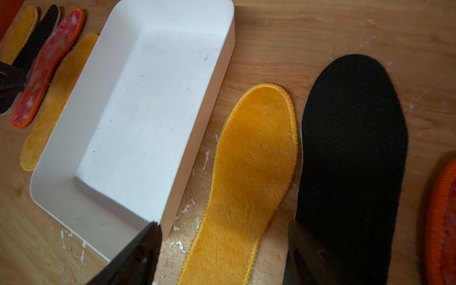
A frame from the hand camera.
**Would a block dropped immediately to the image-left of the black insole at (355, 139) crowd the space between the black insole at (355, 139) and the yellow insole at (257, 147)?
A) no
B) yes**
B

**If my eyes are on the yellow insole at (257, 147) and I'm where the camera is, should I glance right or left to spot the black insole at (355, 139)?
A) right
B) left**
A

